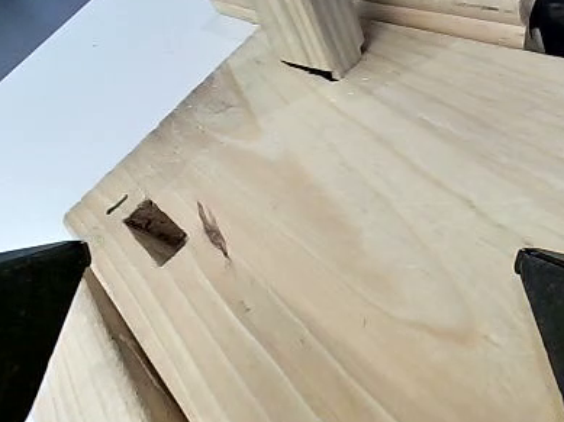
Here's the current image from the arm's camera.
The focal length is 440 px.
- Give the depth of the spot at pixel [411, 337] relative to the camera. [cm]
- approx. 9.5 centimeters
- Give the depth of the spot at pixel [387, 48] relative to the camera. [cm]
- approx. 16.0 centimeters
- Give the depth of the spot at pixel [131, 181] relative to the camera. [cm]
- approx. 19.1 centimeters
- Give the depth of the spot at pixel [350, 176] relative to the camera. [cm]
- approx. 13.5 centimeters
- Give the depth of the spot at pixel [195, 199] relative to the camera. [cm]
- approx. 16.6 centimeters
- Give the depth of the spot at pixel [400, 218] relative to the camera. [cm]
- approx. 11.4 centimeters
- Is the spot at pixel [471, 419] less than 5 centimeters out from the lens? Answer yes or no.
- no
